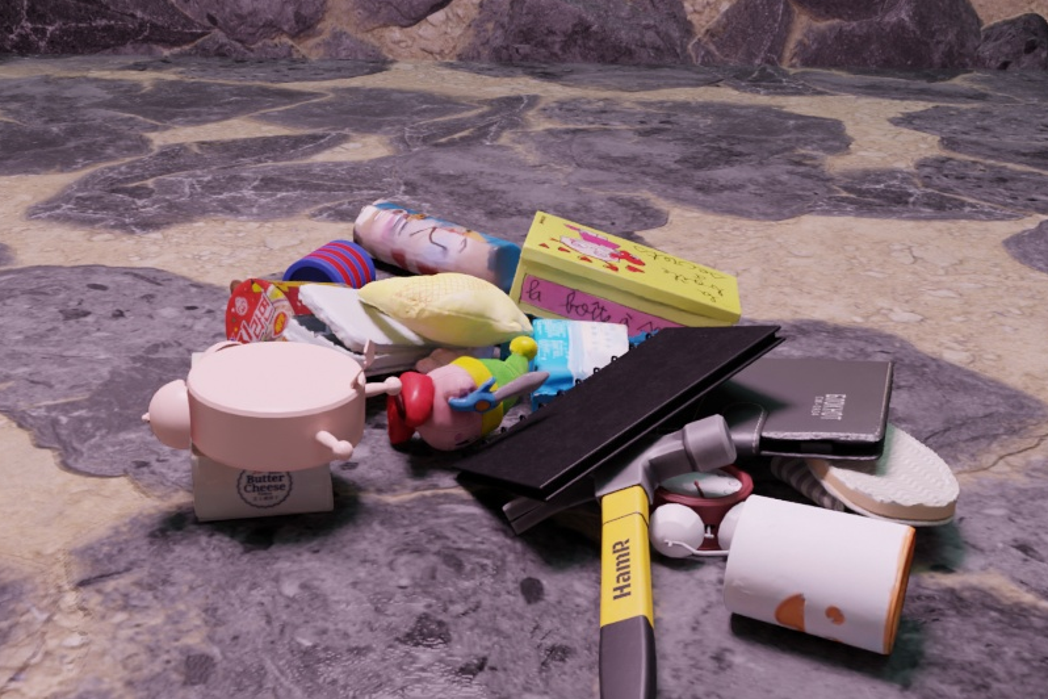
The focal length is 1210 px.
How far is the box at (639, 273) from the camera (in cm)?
120.7
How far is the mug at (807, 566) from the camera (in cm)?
78.2
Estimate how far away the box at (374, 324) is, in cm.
113.3
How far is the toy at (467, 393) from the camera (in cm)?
100.0
